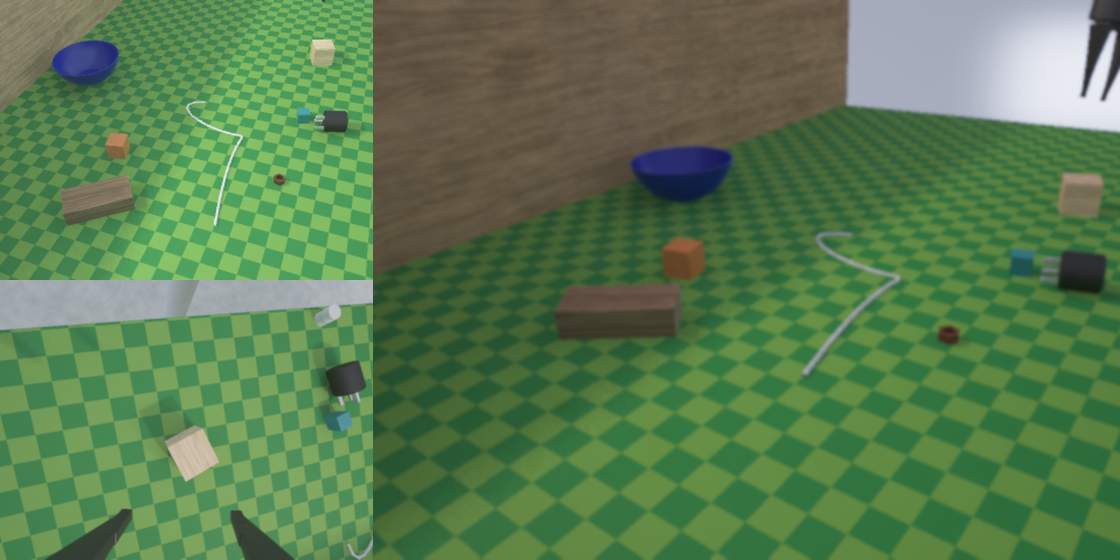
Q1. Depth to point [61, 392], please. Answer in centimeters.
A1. 26.4

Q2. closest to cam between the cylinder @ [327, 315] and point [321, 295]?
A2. cylinder @ [327, 315]

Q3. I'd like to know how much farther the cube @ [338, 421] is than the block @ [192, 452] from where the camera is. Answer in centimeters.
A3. 5.9

